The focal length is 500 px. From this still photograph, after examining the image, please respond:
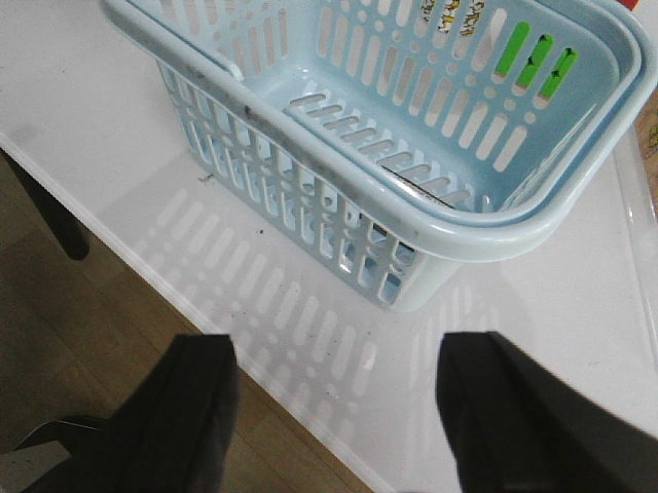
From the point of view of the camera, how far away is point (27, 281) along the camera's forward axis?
129.0 centimetres

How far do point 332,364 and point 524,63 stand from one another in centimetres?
26.4

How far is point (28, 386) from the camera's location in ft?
3.818

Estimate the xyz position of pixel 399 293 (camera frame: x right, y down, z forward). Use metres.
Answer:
(0.052, 0.041, 0.354)

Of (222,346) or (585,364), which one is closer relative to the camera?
(222,346)

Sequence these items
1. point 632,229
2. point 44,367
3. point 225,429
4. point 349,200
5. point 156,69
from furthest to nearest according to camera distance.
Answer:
point 44,367, point 156,69, point 632,229, point 349,200, point 225,429

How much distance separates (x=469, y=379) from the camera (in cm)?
9.4

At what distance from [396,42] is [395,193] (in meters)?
0.250

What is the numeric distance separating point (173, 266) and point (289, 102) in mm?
202

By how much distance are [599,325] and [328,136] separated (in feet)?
1.002

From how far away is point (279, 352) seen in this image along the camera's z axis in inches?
15.21

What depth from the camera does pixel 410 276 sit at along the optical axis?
1.064 feet

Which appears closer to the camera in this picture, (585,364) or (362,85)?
(585,364)

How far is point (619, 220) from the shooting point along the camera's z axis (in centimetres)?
47.6

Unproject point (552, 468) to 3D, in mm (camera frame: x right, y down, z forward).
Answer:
(33, 34, 75)

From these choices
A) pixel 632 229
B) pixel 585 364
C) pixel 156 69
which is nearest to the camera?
pixel 585 364

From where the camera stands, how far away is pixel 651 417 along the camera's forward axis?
0.386 metres

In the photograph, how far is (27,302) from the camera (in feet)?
4.144

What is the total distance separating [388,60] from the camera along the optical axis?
0.463 metres

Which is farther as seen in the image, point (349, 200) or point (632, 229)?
point (632, 229)

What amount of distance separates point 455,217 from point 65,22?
50.9 cm

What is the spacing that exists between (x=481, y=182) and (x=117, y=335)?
3.450ft

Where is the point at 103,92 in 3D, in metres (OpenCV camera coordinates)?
(-0.218, -0.139, 0.500)
